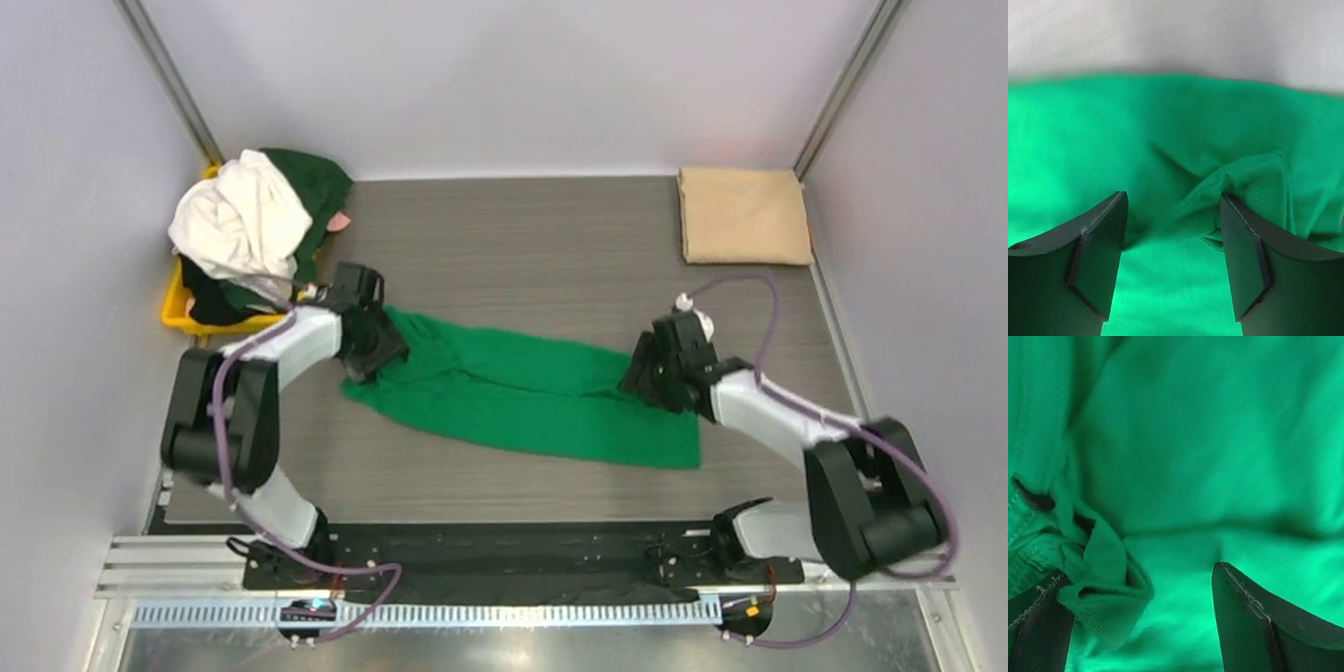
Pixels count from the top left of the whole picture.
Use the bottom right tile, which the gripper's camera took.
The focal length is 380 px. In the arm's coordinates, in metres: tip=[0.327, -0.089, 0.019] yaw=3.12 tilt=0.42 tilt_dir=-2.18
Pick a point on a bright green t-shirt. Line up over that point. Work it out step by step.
Bright green t-shirt: at (1231, 436)
Going straight down, the gripper lands at: (1147, 570)
Error right in the image ≈ 0.030 m
Error up in the image ≈ 0.053 m
Image right, in the arm's axes = (cos(yaw), sin(yaw)) = (cos(3.12), sin(3.12)) = (-1.000, 0.022)
Image up, in the arm's axes = (-sin(yaw), cos(yaw)) = (-0.022, -1.000)
Move = error right × image right + error up × image up = 0.030 × (-1.000, 0.022) + 0.053 × (-0.022, -1.000) = (-0.031, -0.052) m
Target = tip + move = (0.327, -0.089) + (-0.031, -0.052) = (0.296, -0.141) m
Length of the move = √((-0.031)² + (-0.052)²) = 0.061 m
Lined up already (within 0.02 m)? 0.061 ≥ 0.02, so no
